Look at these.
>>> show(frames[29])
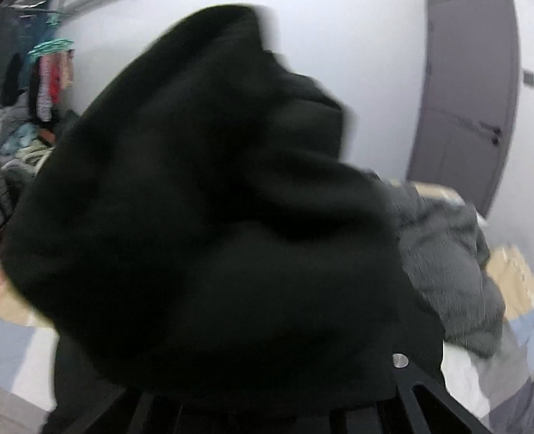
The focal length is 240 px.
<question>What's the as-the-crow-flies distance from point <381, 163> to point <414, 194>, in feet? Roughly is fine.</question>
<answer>5 feet</answer>
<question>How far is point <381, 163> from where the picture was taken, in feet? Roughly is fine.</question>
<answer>6 feet</answer>
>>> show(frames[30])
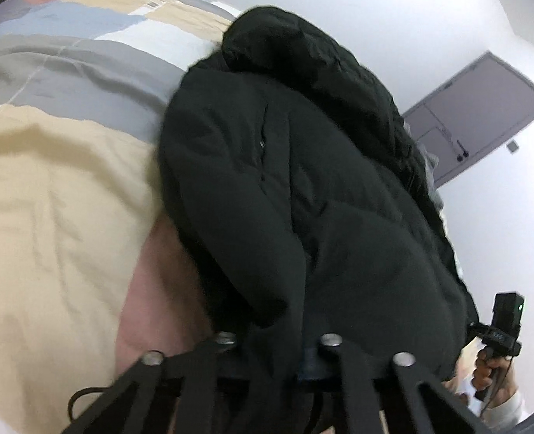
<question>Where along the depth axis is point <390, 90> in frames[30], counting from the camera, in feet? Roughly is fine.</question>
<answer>6 feet</answer>
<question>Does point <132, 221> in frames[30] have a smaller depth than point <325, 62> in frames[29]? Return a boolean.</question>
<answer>True</answer>
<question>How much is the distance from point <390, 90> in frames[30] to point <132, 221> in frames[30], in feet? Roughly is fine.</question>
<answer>8 feet</answer>
